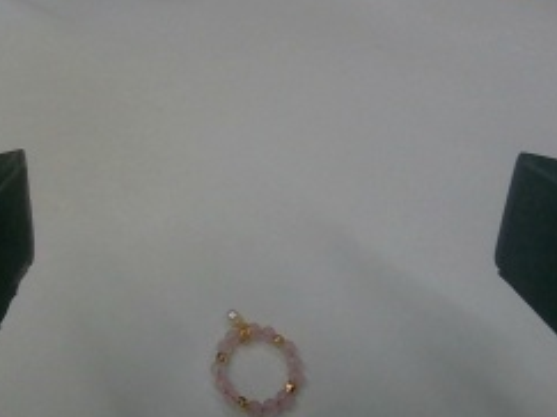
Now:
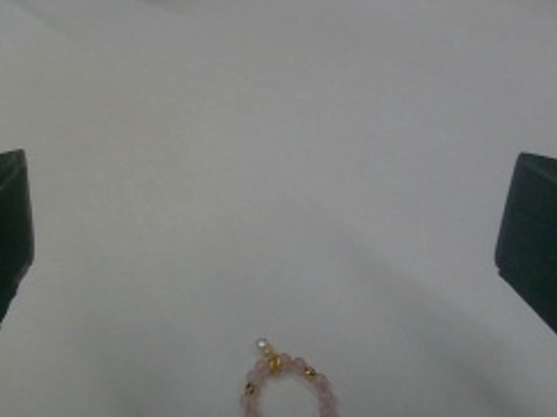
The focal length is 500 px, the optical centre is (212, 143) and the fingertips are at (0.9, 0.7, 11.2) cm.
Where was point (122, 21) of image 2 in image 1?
[95, 12]
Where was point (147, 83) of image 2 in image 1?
[121, 72]
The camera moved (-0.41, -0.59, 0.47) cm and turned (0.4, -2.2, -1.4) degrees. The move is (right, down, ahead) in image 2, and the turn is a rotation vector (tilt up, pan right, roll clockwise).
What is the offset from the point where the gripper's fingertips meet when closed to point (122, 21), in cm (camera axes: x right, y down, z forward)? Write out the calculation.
In image 1: (95, 12)
Lens distortion: small
Without the rotation = (95, 12) rotated by (-0.4, 2.2, 1.4) degrees = (118, 14)
Parallax in y = 14 − 21 = -7 px, too small to triangulate
Depth by eye ≈ 33.1 cm
Right of the camera = (x − centre x) × depth ÷ focal length = (122 − 212) × 33.1 ÷ 500 = -6.0 cm
Down from the camera = (y − centre y) × depth ÷ focal length = (21 − 143) × 33.1 ÷ 500 = -8.1 cm
From the fingertips = (right, down, depth) − fingertips = (-6.0, -8.1, 33.1) − (0.9, 0.7, 11.2) = (-6.9, -8.8, 21.9) cm
Between the fingers? no
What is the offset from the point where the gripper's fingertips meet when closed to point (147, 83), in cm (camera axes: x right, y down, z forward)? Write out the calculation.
In image 1: (121, 72)
Lens distortion: small
Without the rotation = (121, 72) rotated by (-0.4, 2.2, 1.4) degrees = (142, 74)
Parallax in y = 74 − 83 = -9 px, too small to triangulate
Depth by eye ≈ 27.2 cm
Right of the camera = (x − centre x) × depth ÷ focal length = (147 − 212) × 27.2 ÷ 500 = -3.5 cm
Down from the camera = (y − centre y) × depth ÷ focal length = (83 − 143) × 27.2 ÷ 500 = -3.3 cm
From the fingertips = (right, down, depth) − fingertips = (-3.5, -3.3, 27.2) − (0.9, 0.7, 11.2) = (-4.4, -4.0, 16.0) cm
Between the fingers? no
